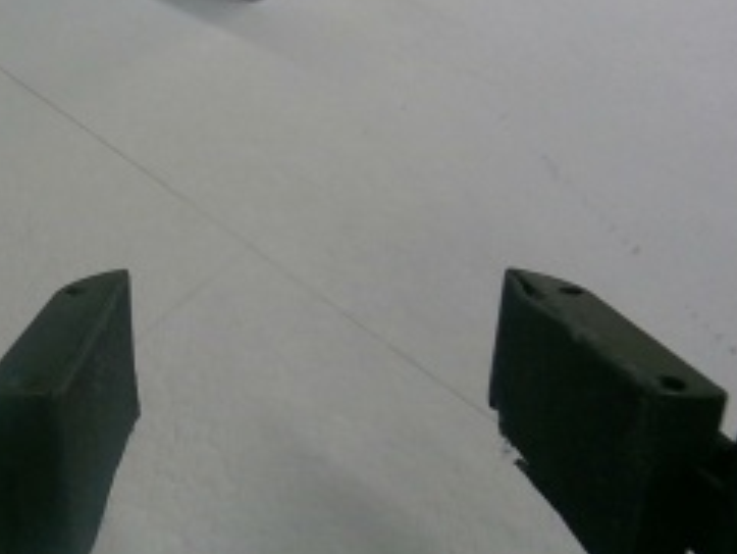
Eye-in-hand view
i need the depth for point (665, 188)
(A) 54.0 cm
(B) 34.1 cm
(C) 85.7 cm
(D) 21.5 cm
D

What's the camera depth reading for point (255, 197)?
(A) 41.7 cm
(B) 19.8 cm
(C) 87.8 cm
B

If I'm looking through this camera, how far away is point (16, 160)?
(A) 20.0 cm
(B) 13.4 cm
A

